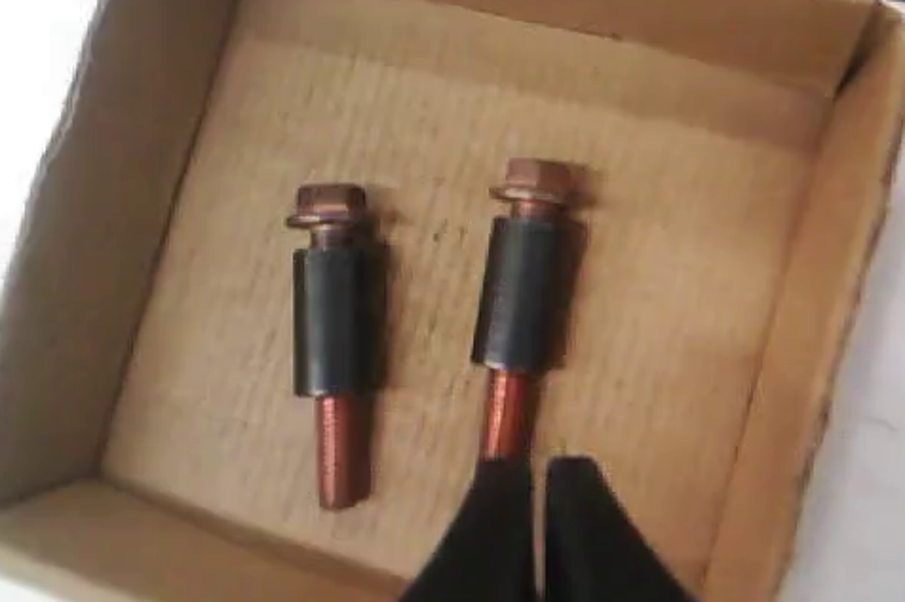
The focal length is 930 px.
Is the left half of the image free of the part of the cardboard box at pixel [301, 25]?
no
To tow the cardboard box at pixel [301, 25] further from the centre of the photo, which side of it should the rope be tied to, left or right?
left
